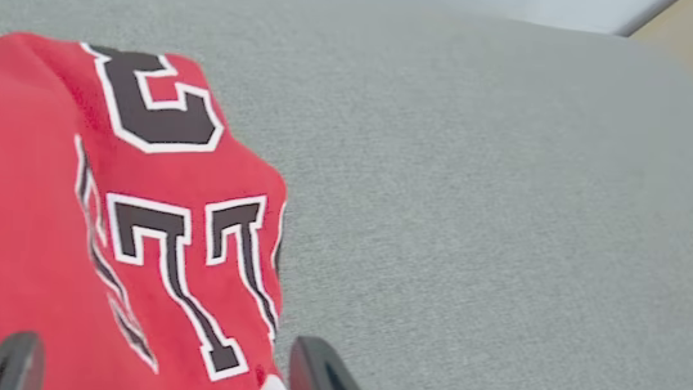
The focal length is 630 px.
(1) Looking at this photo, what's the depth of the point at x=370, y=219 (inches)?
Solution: about 12.7 in
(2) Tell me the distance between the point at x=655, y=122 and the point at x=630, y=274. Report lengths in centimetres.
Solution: about 18.3 cm
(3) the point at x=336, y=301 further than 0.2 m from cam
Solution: yes
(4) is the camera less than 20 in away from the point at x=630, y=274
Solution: yes
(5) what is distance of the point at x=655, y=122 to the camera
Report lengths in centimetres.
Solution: about 57.0 cm
